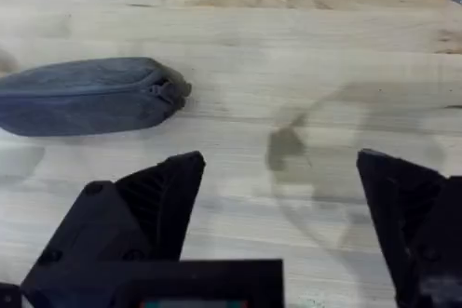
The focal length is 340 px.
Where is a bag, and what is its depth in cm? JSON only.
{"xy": [115, 94], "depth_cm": 35.0}
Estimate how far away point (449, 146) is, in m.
0.387
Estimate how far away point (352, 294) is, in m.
0.411
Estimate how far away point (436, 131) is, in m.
0.387
